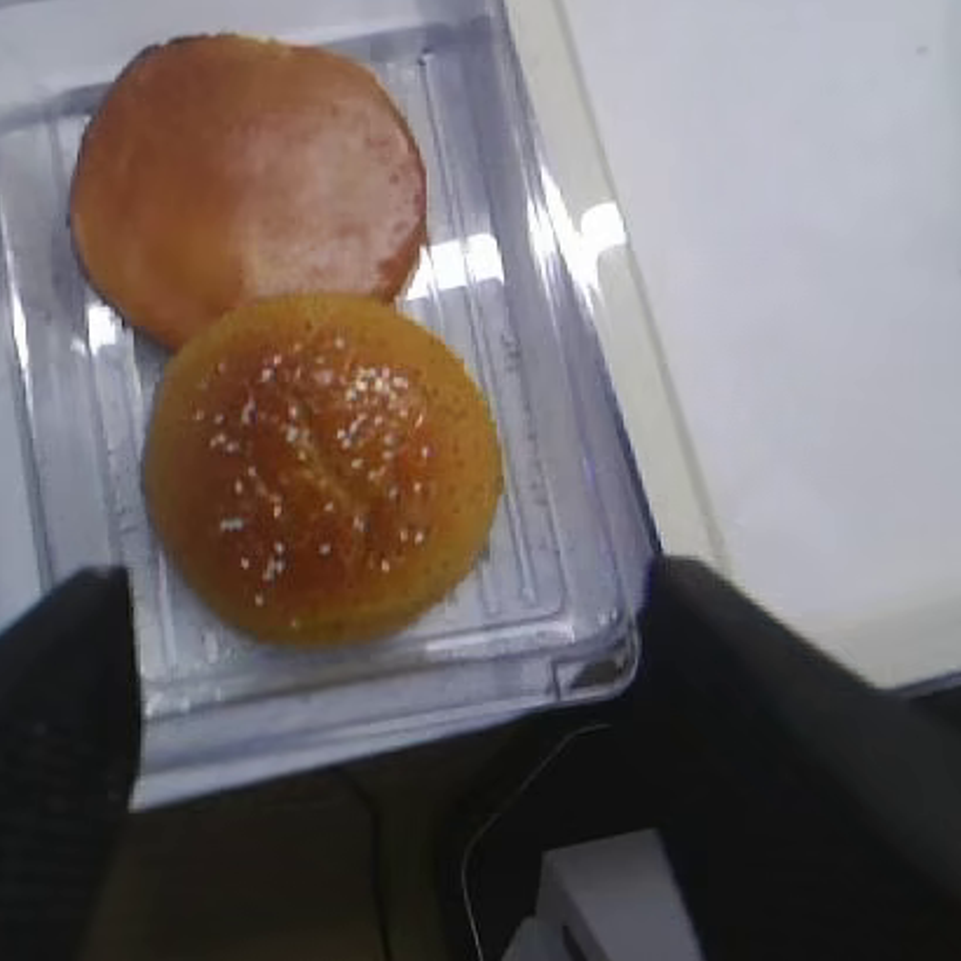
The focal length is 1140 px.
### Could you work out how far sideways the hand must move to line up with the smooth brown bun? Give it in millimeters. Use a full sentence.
The lateral offset of the smooth brown bun from the gripper fingertips is 33 millimetres to the left.

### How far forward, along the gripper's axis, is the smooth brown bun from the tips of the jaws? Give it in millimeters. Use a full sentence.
The forward offset of the smooth brown bun from the gripper's fingertips along the tool axis is 205 millimetres.

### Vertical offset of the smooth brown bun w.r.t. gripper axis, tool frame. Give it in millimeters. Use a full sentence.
From the hand camera's perspective, the smooth brown bun is offset from the gripper centerline by 18 millimetres up.

